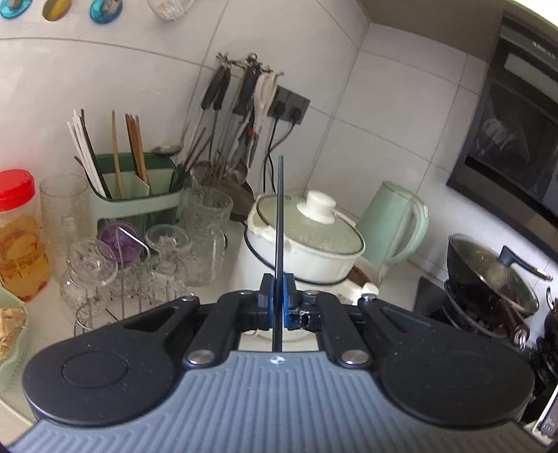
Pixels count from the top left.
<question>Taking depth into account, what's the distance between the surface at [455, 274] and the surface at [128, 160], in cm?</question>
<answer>70.0 cm.</answer>
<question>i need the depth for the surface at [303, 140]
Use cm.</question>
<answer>84.9 cm.</answer>
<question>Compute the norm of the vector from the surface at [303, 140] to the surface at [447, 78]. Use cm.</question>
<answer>57.7 cm.</answer>
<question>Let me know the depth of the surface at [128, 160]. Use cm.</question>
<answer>36.8 cm.</answer>
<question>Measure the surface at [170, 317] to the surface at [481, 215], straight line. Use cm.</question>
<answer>94.0 cm.</answer>
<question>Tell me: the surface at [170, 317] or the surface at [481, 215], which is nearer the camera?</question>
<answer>The surface at [170, 317].</answer>
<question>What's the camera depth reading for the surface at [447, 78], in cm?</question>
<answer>66.4 cm.</answer>
